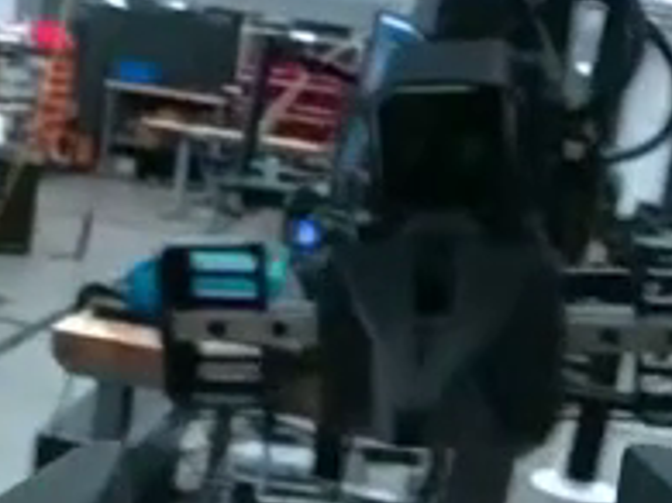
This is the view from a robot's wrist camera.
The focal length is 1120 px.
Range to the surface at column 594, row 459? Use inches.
147.4 inches

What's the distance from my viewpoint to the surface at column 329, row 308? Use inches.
13.6 inches

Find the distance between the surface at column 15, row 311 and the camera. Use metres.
5.205 metres

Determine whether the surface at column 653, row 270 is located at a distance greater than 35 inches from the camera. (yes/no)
no

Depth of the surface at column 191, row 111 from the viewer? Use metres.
5.483 metres

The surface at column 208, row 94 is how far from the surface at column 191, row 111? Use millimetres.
119 millimetres

